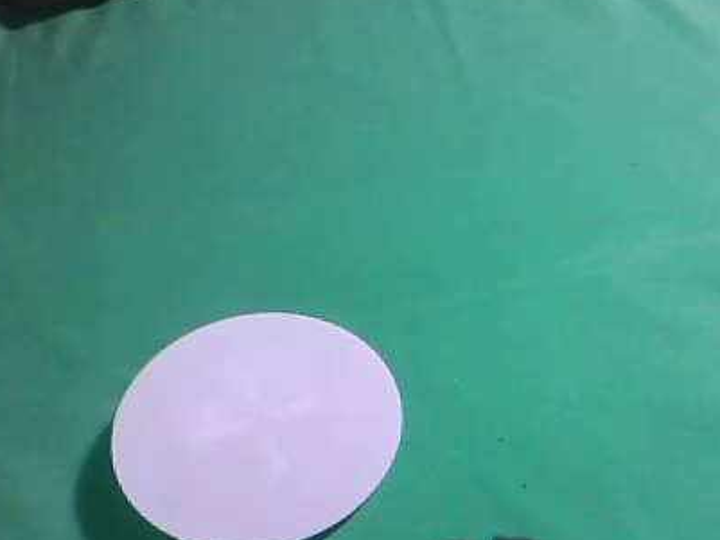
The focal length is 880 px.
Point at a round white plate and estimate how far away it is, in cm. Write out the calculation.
Location: (259, 429)
Endpoints: (114, 431), (401, 431)
Apparent span = 401 - 114 = 287 px
True span ~ 11.9 cm
Depth = focal length * true span / apparent span = 880 * 11.9 / 287 = 36.5 cm
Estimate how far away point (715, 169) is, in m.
0.447
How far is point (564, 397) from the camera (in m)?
0.372
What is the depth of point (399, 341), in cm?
40.1
